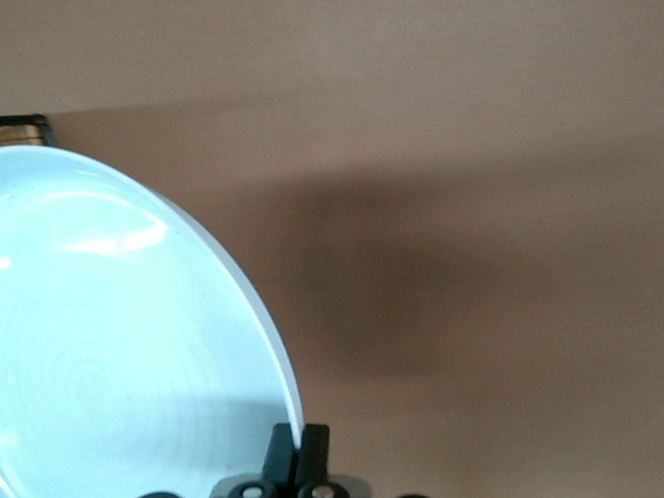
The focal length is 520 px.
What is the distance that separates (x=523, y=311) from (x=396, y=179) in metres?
0.17

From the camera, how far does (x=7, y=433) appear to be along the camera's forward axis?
0.652ft

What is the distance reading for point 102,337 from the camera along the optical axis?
0.587 ft

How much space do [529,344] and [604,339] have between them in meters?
0.07

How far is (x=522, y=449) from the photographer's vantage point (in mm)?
501

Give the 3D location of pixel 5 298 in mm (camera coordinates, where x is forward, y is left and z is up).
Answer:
(186, 119, -18)

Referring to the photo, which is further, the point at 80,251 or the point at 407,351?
the point at 407,351

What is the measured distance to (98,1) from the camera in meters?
0.46

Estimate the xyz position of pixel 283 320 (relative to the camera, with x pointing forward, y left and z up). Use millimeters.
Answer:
(513, 48, -72)

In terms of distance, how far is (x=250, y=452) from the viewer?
16.6 centimetres

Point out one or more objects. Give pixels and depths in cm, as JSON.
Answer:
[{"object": "plate", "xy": [83, 361], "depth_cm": 18.4}]

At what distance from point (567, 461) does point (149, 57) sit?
0.55 meters

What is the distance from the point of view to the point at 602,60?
39.3 cm

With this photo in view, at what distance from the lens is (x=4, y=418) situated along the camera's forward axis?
0.20m

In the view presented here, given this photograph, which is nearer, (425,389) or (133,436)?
(133,436)

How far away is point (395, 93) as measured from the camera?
43.0cm

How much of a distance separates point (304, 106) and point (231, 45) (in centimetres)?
8.1

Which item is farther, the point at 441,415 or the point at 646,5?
the point at 441,415
